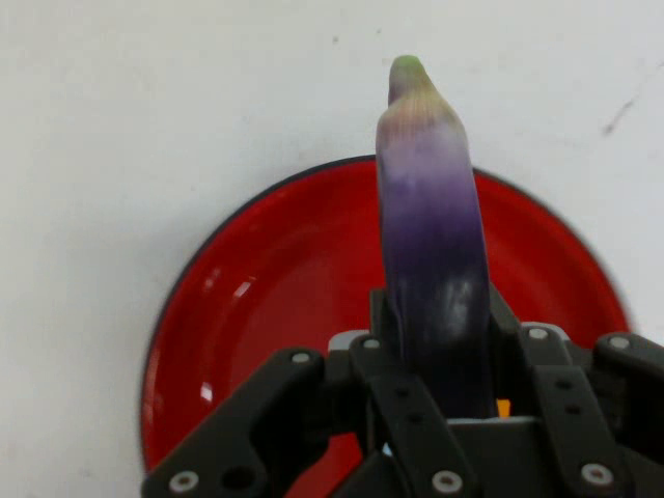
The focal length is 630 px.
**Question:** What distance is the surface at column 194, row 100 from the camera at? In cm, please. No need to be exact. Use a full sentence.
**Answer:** Relative to the camera, the surface at column 194, row 100 sits at a depth of 36cm.

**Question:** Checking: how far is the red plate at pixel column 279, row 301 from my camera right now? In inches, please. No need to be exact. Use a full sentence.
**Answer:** Relative to the camera, the red plate at pixel column 279, row 301 sits at a depth of 13in.

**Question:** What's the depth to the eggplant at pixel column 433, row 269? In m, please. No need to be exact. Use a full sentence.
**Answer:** Seen from the camera, the eggplant at pixel column 433, row 269 lies at a depth of 0.15m.

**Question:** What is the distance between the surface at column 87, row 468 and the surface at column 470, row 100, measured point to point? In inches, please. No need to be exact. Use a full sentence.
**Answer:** Between the surface at column 87, row 468 and the surface at column 470, row 100, the distance is 11in.

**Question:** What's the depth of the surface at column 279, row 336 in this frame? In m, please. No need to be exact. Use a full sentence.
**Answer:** The camera is separated from the surface at column 279, row 336 by 0.33m.

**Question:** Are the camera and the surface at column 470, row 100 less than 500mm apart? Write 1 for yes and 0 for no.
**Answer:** 1

